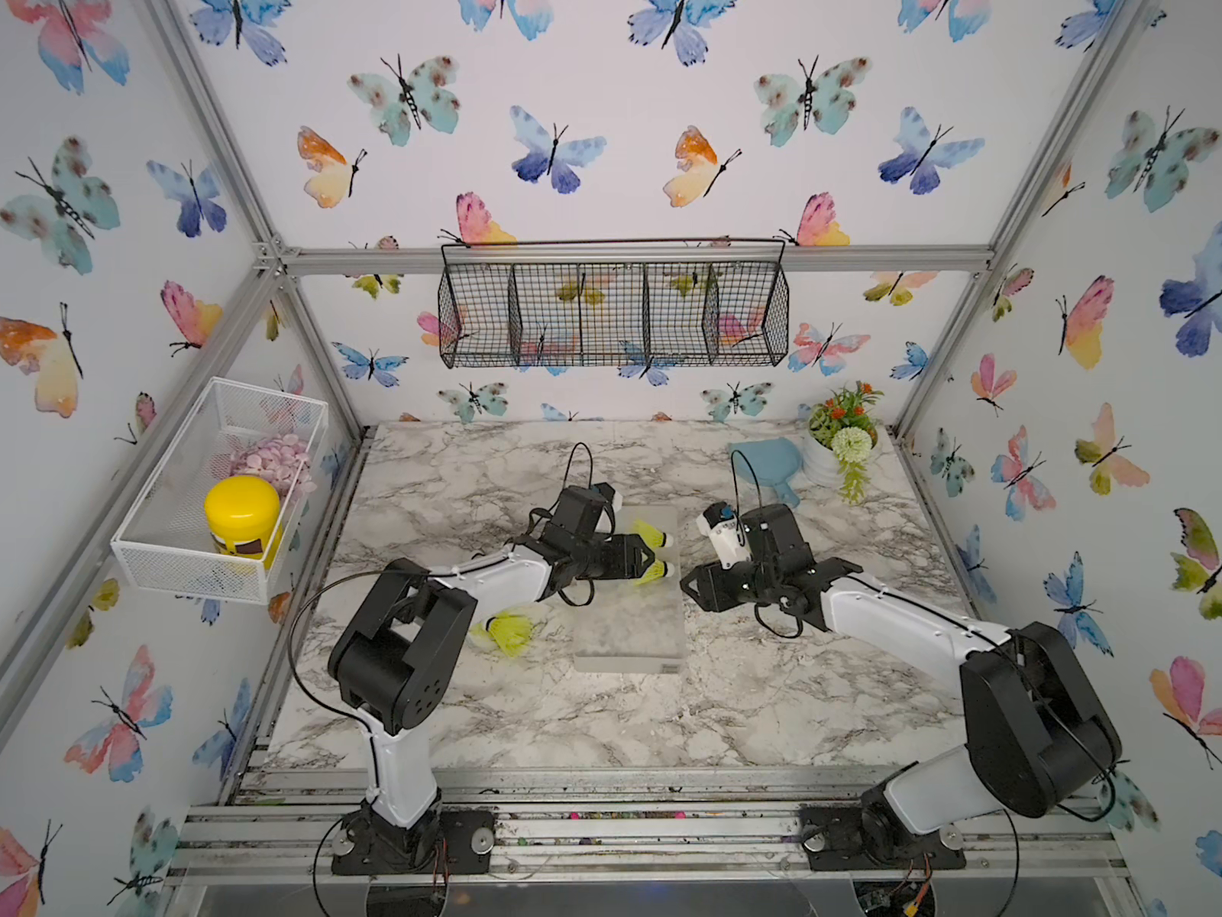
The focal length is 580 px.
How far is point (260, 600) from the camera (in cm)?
68.1
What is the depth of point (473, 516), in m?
1.10
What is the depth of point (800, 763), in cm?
81.9
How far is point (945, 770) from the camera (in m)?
0.55
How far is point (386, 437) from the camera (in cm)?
122.7
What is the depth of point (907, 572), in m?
1.02
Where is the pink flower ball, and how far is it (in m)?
(284, 461), 0.705 m
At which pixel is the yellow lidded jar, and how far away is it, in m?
(243, 513), 0.641 m
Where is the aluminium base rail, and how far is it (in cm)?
(567, 823), 78.1 cm
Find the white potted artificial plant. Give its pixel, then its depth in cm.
(843, 431), 101.5 cm
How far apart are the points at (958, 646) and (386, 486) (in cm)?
99.7
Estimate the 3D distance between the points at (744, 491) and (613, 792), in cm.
59.2
